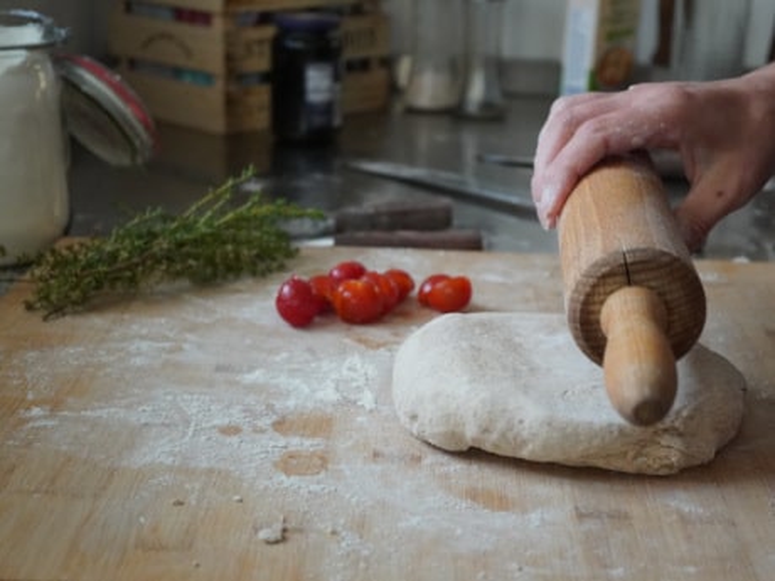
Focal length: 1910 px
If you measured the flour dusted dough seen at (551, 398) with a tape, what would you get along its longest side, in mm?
close to 201 mm
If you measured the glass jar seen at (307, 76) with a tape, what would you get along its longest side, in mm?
close to 120 mm
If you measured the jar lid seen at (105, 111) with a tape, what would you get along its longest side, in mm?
close to 102 mm
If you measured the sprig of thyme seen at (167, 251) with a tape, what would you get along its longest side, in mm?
close to 211 mm
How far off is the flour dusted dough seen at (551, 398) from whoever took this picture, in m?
Depth: 1.099 m.
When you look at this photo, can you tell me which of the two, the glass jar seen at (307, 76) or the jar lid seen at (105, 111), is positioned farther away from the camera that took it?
The glass jar is further.
